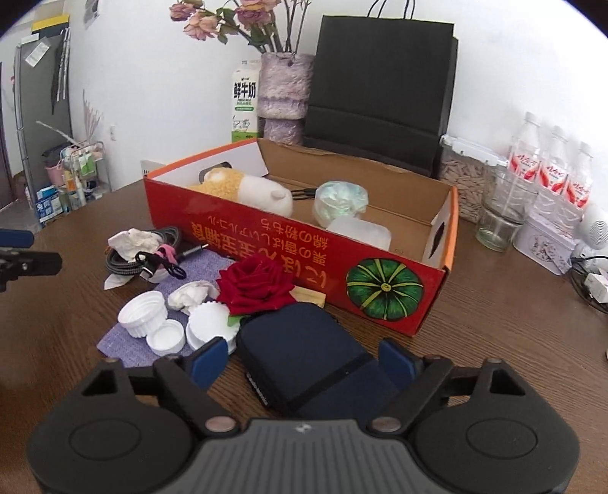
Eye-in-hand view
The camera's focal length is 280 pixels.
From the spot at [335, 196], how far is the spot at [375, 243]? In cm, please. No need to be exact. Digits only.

8

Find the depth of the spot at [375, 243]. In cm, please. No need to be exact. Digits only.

25

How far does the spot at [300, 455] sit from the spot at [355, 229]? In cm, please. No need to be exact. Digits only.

24

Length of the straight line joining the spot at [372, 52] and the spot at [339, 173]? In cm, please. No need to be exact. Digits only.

24

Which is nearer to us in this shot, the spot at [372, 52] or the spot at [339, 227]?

spot at [339, 227]

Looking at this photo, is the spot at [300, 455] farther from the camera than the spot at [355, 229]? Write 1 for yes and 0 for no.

0

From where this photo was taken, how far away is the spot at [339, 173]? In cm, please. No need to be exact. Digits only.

41

